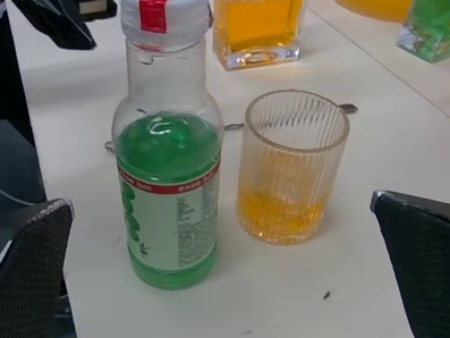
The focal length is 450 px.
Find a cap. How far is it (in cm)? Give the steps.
Location: (164, 3)
Edges: (121, 9), (209, 9)
Span in the image = 209 − 121 = 88 px
Real span ≈ 3.7 cm
Distance from the camera = focal length × real span / span in the image = 450 × 3.7 / 88 = 18.9 cm
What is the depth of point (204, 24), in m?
0.195
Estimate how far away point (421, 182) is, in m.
0.374
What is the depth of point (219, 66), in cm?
51.2
